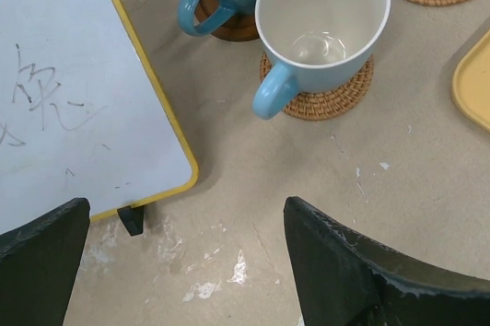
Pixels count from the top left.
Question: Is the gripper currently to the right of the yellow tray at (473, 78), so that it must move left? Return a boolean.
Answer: False

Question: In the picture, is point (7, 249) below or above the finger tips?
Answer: Below

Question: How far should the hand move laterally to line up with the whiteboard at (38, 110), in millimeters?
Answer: Left: 134 millimeters

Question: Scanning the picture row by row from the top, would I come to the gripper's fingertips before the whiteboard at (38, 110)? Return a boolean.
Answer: False

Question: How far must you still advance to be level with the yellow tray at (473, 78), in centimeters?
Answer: 15.2 centimeters

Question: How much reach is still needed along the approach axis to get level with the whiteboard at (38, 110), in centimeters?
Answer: 14.8 centimeters

